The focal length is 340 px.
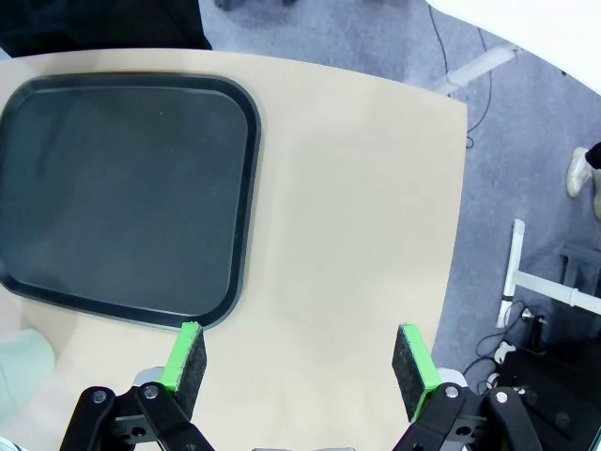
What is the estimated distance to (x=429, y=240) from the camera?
36.7cm

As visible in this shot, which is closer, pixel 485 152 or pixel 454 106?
pixel 454 106

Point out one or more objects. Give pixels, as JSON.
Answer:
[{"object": "tumbler", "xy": [20, 375]}]

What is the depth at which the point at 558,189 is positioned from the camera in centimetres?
134.4

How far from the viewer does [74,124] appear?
312mm

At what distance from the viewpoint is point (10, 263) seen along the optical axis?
31.6 centimetres

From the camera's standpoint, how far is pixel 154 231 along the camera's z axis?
33.3 cm

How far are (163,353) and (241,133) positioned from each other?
0.846 feet

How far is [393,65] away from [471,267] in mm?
902

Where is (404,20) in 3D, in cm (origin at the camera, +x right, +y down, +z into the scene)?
(43.5, -90.0, 119.5)

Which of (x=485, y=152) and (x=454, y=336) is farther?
(x=454, y=336)

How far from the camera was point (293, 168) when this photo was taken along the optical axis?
0.345 meters

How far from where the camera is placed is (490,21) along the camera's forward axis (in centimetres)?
36.1

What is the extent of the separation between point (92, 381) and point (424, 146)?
49.3 cm

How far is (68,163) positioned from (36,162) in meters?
0.052

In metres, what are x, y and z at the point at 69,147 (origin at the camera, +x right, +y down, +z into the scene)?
(-0.262, -0.096, 0.314)

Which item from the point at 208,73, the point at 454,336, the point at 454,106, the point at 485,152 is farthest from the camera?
the point at 454,336

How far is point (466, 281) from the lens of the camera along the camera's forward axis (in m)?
1.339
